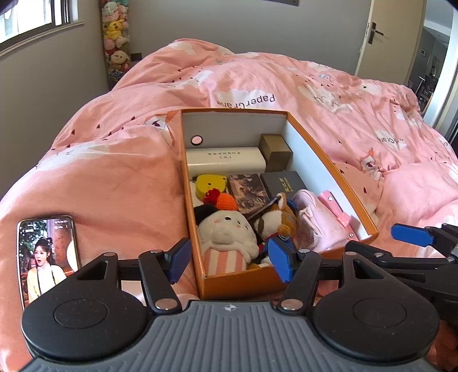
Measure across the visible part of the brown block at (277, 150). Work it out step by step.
Actual size ≈ 5.6 cm
Opposite edges: (262, 155), (289, 147)
Size in the image = √((289 − 262)² + (155 − 147)²) = 28 px
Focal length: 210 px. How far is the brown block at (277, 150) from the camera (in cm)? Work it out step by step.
Depth = focal length × actual size / size in the image = 210 × 5.6 / 28 = 42.0 cm
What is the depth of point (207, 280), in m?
0.16
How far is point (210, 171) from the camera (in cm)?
38.8
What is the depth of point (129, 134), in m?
0.36
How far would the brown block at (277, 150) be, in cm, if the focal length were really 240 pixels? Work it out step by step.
Depth = focal length × actual size / size in the image = 240 × 5.6 / 28 = 48.0 cm
